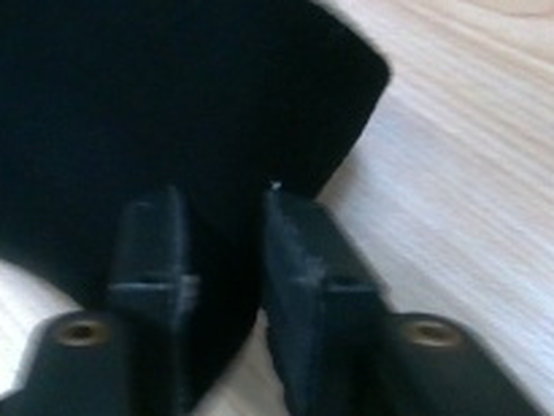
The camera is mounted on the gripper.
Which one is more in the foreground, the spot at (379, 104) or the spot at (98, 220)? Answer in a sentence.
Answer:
The spot at (98, 220) is nearer.
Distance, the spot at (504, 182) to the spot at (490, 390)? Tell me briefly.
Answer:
9.9 centimetres
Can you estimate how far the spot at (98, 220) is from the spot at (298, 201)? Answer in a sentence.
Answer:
They're about 6.0 centimetres apart.
